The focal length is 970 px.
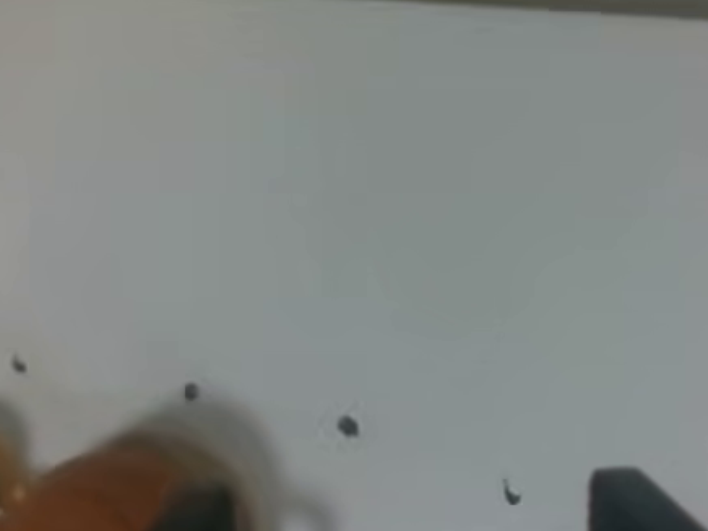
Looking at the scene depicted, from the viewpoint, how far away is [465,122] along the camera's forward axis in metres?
0.432

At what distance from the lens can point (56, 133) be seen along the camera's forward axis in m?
0.504

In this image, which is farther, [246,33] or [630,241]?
[246,33]

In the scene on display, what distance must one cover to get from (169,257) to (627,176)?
21.2 centimetres

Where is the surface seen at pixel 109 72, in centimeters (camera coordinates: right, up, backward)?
(-12.4, 9.8, -50.2)

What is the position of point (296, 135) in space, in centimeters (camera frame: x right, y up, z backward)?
(-2.7, 6.1, -45.9)

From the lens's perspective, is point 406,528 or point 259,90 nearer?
point 406,528

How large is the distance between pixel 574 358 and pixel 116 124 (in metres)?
0.254

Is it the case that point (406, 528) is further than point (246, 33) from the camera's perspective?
No

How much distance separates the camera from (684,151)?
1.309ft

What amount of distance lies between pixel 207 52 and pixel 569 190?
0.636 feet

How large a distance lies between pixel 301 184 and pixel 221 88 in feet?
0.223

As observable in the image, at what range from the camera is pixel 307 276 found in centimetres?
44.0

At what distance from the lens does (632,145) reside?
1.333 feet

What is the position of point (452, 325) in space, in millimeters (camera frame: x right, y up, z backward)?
(42, -25, -414)

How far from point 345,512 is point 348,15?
0.228 m

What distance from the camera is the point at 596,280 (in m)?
0.398

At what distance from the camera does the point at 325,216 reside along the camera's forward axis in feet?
1.457

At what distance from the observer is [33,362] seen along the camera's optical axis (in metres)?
0.477

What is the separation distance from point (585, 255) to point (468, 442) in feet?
0.297

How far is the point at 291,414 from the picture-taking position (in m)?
0.429
